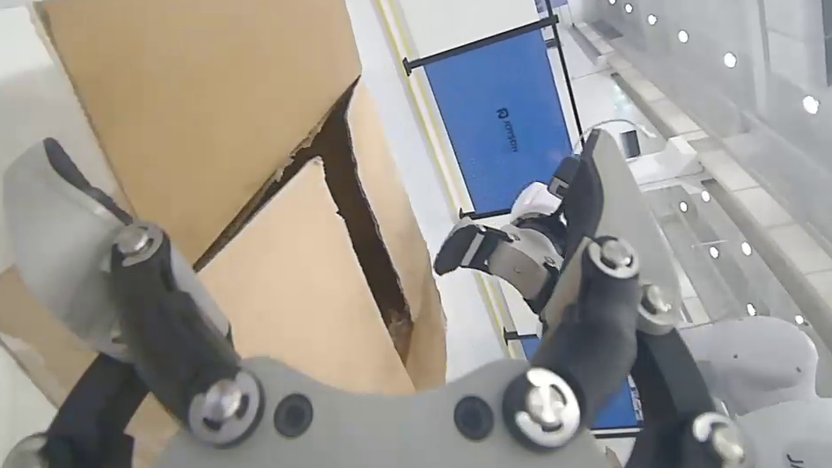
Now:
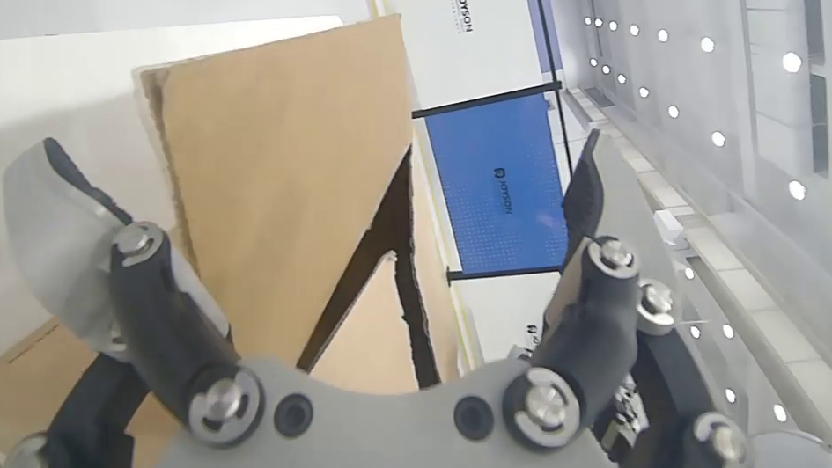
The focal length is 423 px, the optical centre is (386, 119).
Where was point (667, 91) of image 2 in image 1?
[676, 16]
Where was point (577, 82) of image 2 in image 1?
[583, 15]
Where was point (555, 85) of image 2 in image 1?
[552, 20]
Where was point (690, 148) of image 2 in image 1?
[701, 72]
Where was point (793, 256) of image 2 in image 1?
[808, 171]
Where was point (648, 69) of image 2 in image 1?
out of view
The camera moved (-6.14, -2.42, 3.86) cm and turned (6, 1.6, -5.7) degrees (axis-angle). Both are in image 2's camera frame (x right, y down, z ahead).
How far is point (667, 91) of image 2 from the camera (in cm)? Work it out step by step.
Match in image 1: (676, 16)
Lens distortion: too large to triangulate
Depth by eye ~ 626.6 cm
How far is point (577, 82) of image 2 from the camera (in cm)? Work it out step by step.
Match in image 1: (583, 15)
Lens distortion: small
Corrected for the turn = (583, 15) rotated by (-6, -1.6, 5.7) degrees = (572, 81)
Disparity in x = 572 - 577 = -5 px, too small to triangulate
Depth by eye ~ 689.9 cm
